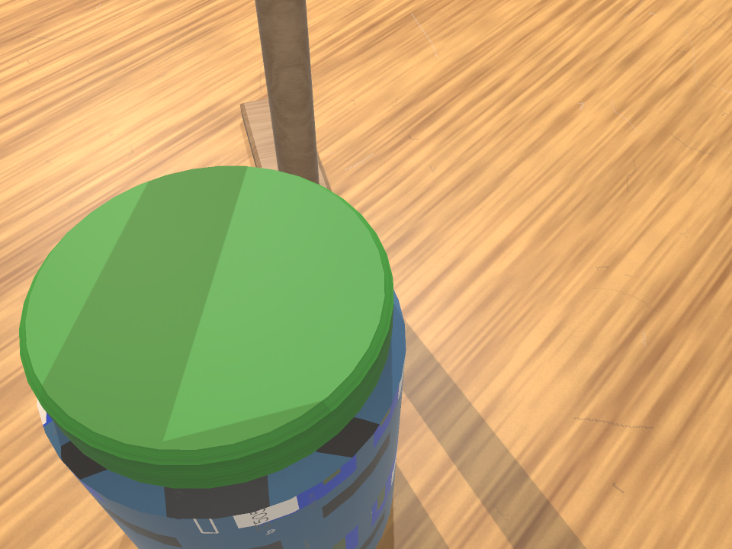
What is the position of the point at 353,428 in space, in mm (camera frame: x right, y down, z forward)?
(-3, 32, 139)

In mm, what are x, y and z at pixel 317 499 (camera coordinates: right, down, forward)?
(-10, 47, 140)

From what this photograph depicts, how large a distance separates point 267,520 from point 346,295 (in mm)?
49

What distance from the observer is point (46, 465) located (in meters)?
0.234

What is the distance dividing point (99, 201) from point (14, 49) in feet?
0.497

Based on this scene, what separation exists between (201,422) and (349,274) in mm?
43

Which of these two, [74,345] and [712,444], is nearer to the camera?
[74,345]

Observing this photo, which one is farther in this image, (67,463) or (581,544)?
(581,544)

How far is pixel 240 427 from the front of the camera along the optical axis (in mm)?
120

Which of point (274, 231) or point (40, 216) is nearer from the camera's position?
point (274, 231)

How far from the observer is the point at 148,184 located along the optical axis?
0.524 ft

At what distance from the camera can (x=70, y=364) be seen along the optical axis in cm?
12.9

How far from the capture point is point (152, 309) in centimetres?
13.7

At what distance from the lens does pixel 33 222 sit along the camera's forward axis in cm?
30.7

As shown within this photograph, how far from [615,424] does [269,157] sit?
0.627 feet

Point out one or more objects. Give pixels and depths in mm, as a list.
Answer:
- jar (223, 362): 129 mm

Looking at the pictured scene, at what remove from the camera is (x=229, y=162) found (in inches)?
13.11

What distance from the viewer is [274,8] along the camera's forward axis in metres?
0.218
